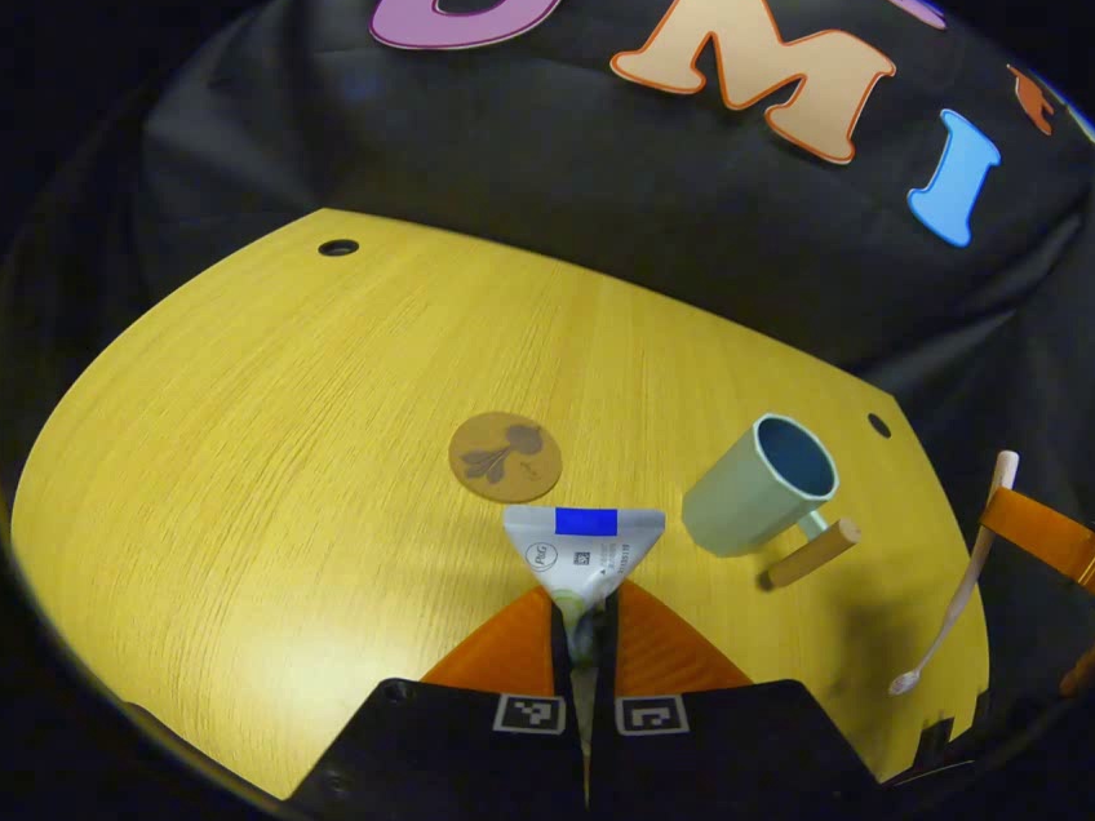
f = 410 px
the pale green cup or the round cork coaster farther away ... the round cork coaster
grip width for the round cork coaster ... 0.082 metres
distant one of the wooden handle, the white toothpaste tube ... the wooden handle
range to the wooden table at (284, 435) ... 0.229 metres
